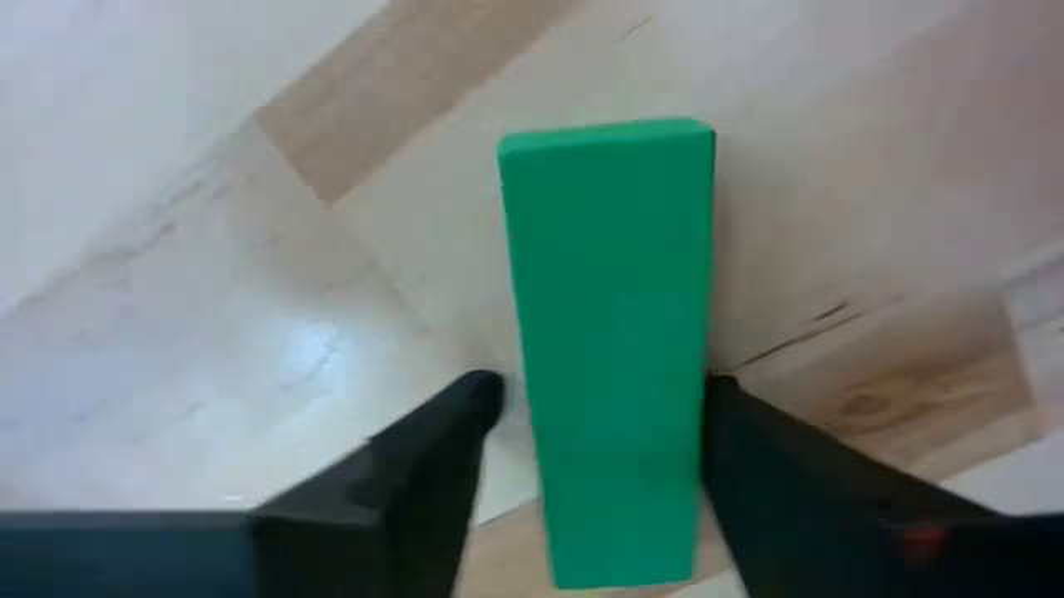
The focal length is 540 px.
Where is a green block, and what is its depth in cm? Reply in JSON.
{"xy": [607, 185], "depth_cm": 7.4}
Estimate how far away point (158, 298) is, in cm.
9.6
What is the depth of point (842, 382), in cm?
10.1
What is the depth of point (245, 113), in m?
0.081
